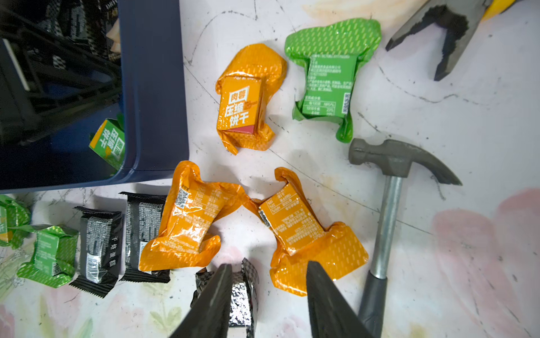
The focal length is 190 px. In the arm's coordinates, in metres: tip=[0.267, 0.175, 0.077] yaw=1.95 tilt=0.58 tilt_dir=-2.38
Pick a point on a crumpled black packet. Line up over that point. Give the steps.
Crumpled black packet: pixel (242, 292)
Going straight down, the gripper lands at: (282, 244)
Gap right in the image ≈ -0.031 m
Gap up in the image ≈ -0.037 m
Image right, in the arm's axes = (cos(yaw), sin(yaw)) = (cos(1.95), sin(1.95)) = (-0.370, 0.929)
Image up, in the arm's axes = (-sin(yaw), cos(yaw)) = (-0.929, -0.370)
Move = gap right × image right + gap up × image up = -0.031 × (-0.370, 0.929) + (-0.037) × (-0.929, -0.370) = (0.046, -0.015) m
New position = tip + move = (0.267, 0.175) + (0.046, -0.015) = (0.313, 0.160) m
Length of the move = √(0.046² + (-0.015)²) = 0.048 m
Lined up before the move (within 0.02 m)? 0.048 ≥ 0.02, so no
